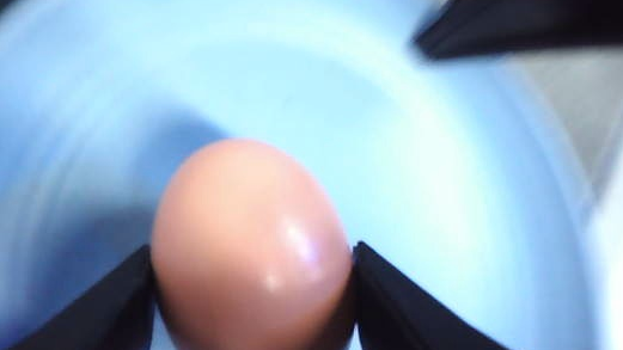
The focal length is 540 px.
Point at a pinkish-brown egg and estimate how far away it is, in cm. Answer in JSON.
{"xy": [251, 253], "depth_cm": 11.0}
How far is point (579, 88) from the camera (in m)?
0.29
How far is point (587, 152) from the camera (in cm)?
27.8
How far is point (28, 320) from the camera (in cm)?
17.8
